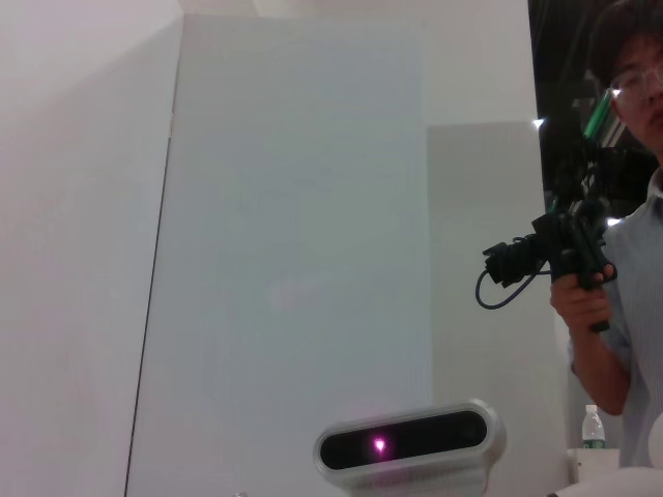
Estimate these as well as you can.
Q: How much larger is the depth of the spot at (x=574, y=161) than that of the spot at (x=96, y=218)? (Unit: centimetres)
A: 65.4
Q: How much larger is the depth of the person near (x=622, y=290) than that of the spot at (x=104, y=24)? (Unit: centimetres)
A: 24.0
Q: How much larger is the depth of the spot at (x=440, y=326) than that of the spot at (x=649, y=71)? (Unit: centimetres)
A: 98.3
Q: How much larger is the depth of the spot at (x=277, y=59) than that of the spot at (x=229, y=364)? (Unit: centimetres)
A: 16.3
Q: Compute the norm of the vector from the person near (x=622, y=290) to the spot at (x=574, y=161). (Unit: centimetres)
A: 46.8
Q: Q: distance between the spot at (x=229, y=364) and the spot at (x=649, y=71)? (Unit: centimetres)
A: 71.5
